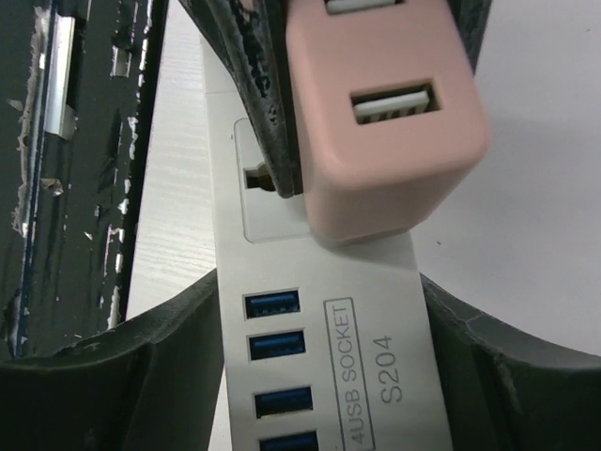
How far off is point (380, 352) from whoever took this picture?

9.3 cm

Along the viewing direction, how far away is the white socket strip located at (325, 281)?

9.7 cm

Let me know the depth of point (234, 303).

9.6 cm

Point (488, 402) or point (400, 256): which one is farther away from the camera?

Point (400, 256)

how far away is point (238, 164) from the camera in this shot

10.4 cm

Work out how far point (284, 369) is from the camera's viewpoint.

9.3 cm

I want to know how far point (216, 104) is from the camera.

10.7 cm

